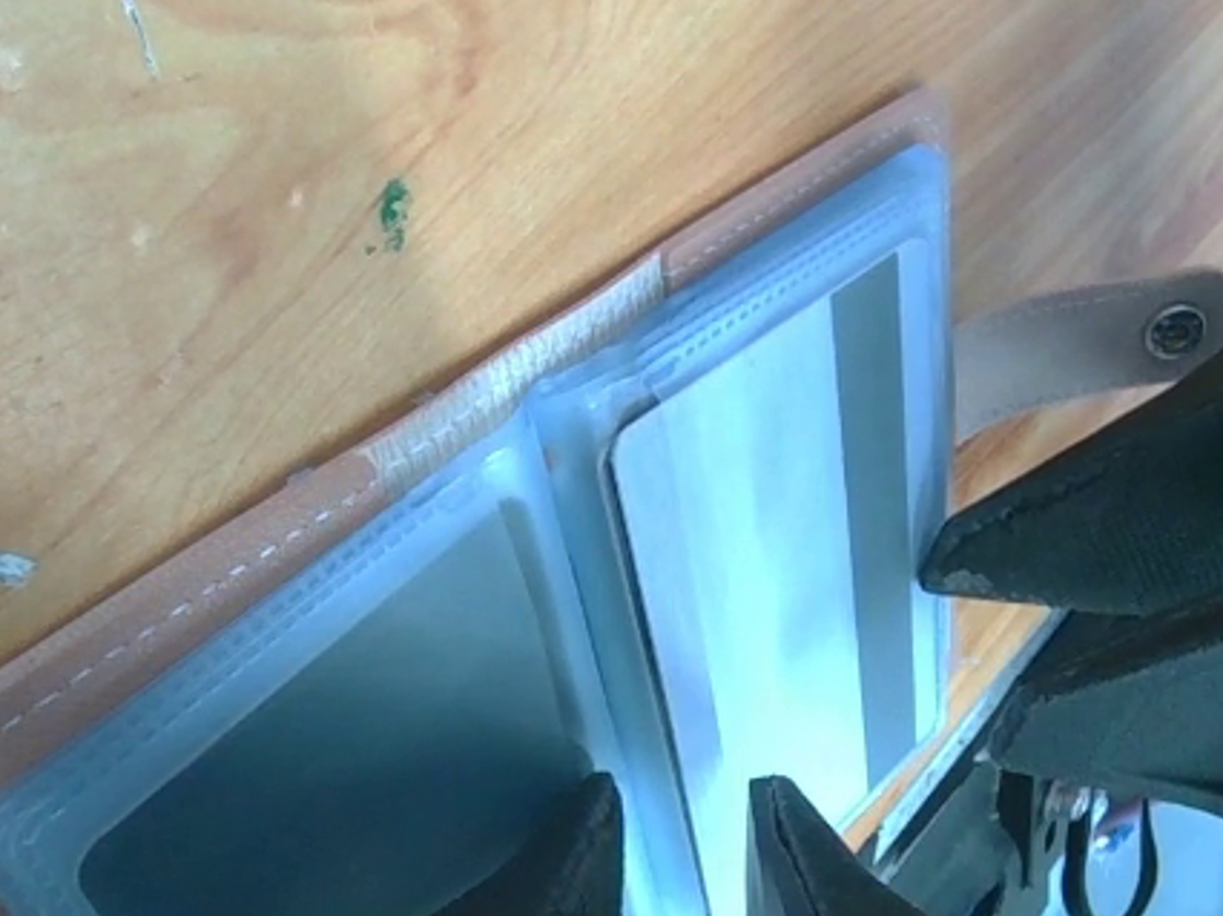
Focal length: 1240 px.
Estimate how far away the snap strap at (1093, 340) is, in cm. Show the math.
Actual span: about 1.9 cm
Opposite edges: (1078, 287), (1108, 392)
Span in pixels = sqrt((1108 - 1078)^2 + (392 - 287)^2) = 109 px
Depth = focal length * actual span / span in pixels = 1240 * 1.9 / 109 = 21.6 cm
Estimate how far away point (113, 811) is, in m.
0.10
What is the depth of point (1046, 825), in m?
0.31
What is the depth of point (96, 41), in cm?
8.5
